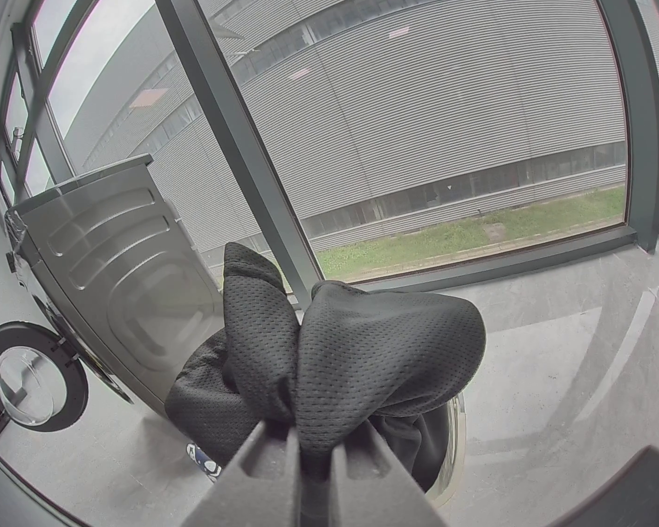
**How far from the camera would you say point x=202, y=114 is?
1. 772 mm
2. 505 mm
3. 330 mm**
1

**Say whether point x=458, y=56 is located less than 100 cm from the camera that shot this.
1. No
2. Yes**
2

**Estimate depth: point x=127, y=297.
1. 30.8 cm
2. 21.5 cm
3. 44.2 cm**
3

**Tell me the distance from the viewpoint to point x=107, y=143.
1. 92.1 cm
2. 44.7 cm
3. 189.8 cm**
1

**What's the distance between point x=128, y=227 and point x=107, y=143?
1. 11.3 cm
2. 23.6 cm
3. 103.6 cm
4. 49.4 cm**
3

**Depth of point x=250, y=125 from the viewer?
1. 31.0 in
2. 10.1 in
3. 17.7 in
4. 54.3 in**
1

